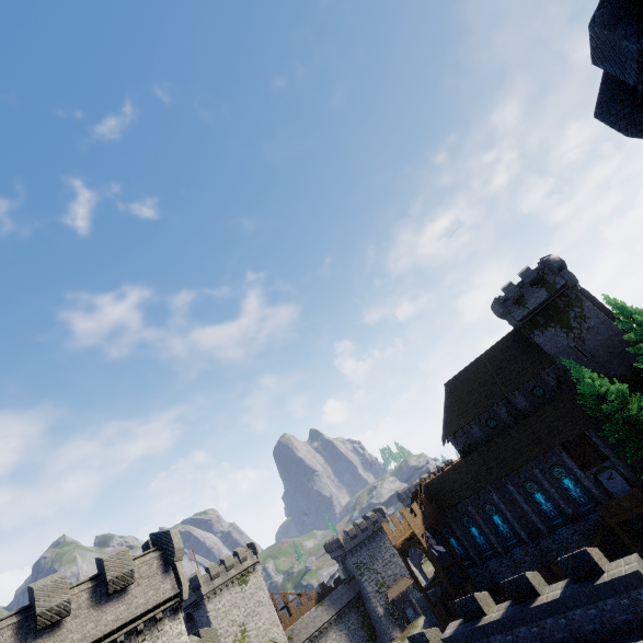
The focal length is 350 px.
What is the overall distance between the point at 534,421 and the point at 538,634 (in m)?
23.6

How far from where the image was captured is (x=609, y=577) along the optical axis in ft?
44.0

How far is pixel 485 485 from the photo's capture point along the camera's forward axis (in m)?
35.7

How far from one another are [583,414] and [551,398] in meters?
4.04

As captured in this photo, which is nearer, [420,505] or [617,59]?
[617,59]

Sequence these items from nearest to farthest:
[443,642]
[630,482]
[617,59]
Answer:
1. [617,59]
2. [443,642]
3. [630,482]

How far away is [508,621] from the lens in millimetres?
15415

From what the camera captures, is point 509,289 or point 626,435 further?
point 509,289

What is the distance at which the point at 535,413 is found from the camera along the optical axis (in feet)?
114

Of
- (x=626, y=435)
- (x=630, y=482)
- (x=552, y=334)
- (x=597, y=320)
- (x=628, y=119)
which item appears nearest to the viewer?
(x=628, y=119)

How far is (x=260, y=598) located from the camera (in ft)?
172

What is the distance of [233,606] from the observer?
49.9 m

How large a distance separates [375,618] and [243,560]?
24.9 metres

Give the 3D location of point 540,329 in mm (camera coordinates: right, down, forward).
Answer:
(22885, 868, 36282)

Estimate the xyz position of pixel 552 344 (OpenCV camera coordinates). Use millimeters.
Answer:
(23667, 2418, 35519)

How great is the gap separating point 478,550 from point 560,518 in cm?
917

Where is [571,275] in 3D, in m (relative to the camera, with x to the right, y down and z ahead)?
(24.79, -4.50, 34.57)

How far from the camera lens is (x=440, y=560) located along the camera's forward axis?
127 ft

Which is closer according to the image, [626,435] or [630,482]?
[626,435]

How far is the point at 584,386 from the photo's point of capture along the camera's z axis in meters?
28.2

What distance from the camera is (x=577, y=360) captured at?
3409cm

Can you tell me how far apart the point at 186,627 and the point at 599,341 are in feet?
213

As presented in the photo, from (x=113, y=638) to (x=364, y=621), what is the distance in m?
56.9
